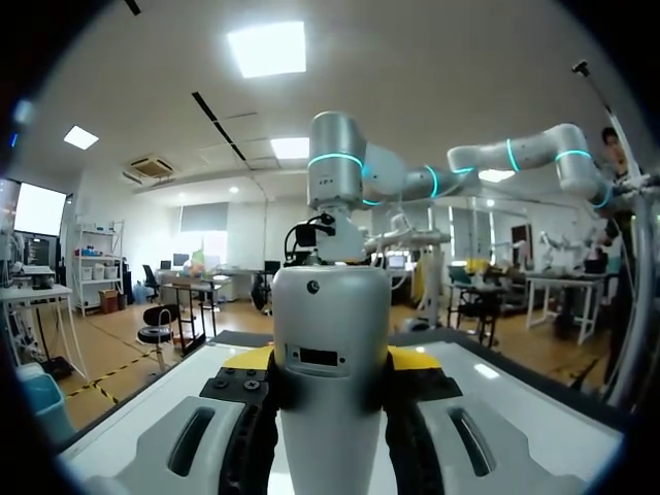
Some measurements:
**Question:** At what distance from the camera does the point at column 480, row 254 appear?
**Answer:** 405.3 centimeters from the camera.

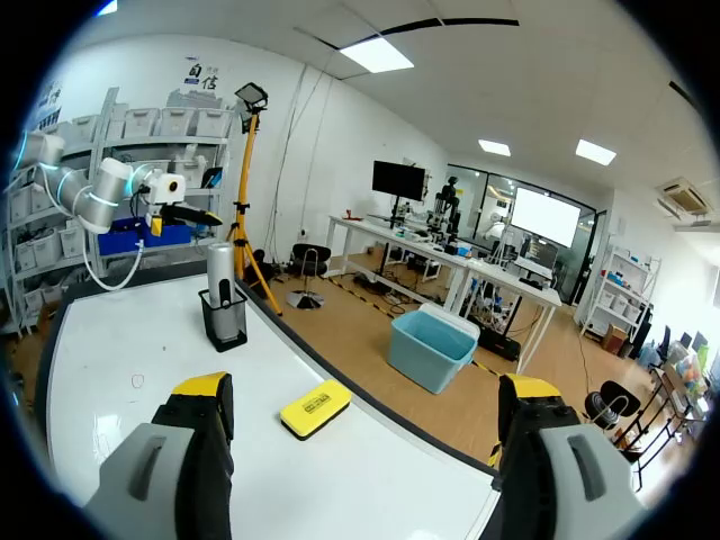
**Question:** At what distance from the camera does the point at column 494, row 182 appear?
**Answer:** 479.1 centimeters from the camera.

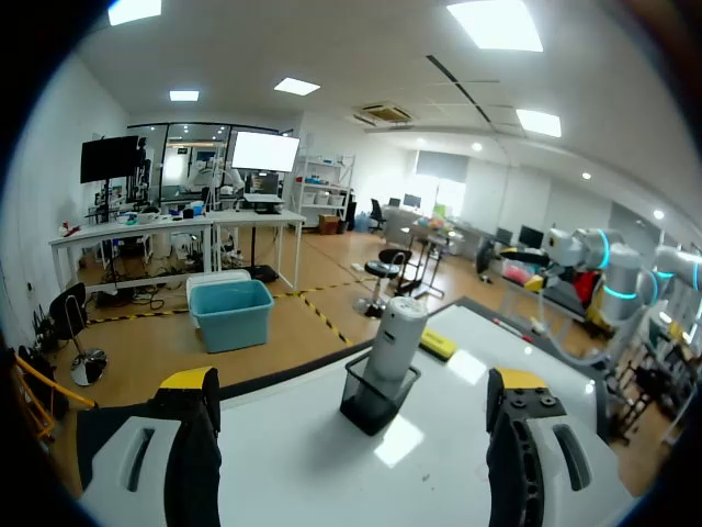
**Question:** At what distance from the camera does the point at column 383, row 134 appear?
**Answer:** 471.2 centimeters from the camera.

